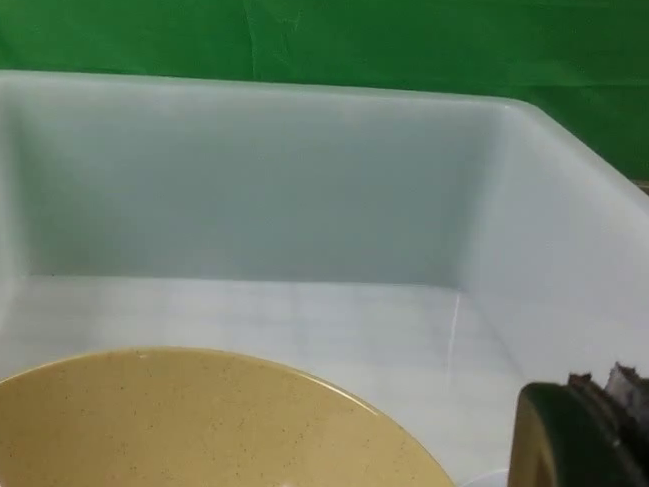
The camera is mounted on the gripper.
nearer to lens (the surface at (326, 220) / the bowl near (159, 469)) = bowl near (159, 469)
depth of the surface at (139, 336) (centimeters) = 60.2
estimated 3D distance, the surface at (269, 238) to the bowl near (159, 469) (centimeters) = 29.5
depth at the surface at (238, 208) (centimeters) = 66.4
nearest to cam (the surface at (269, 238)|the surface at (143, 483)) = surface at (143, 483)
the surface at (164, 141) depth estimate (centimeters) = 63.4
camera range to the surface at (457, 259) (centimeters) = 70.3
